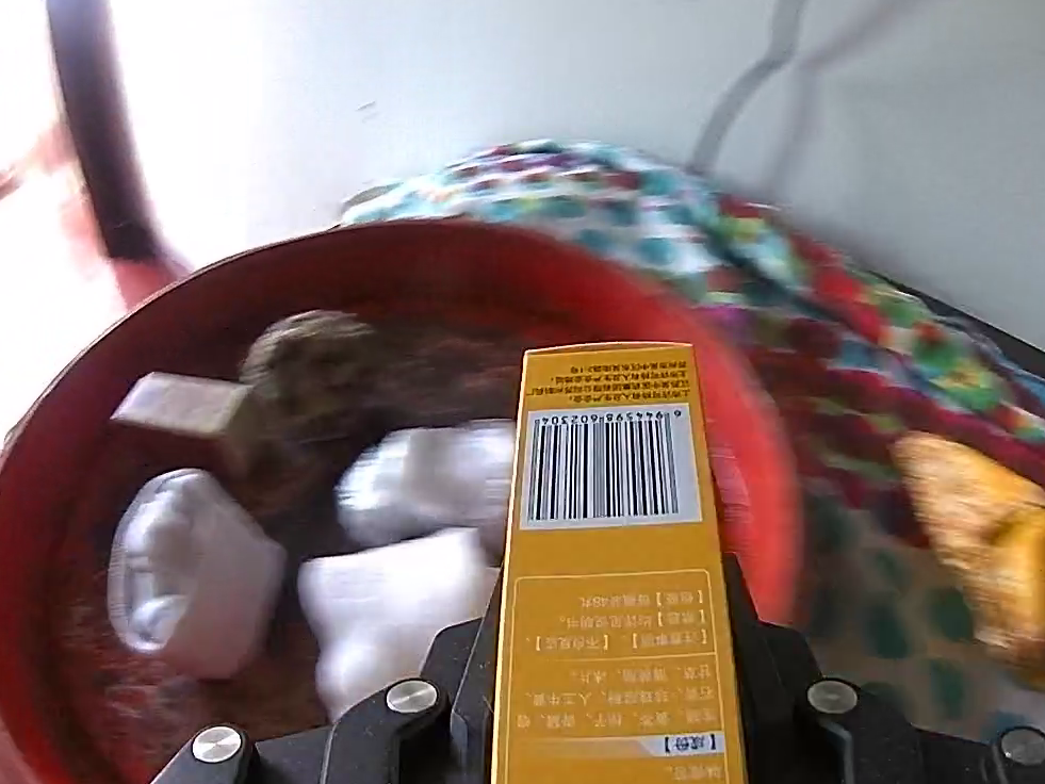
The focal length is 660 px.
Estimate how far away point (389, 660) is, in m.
0.15
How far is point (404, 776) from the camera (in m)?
0.07
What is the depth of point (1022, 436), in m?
0.28
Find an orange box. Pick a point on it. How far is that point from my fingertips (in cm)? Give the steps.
Where the fingertips would meet: at (626, 587), depth ≈ 12.9 cm
Orange box: at (619, 766), depth ≈ 6.6 cm
Ahead = object depth − fingertip depth = 6.6 − 12.9 = -6.3 cm
Right of the fingertips ≈ -0.1 cm
Down from the fingertips ≈ 0.4 cm
Total distance = √(ahead² + right² + down²) = √((-6.3)² + (-0.1)² + 0.4²) = 6.3 cm
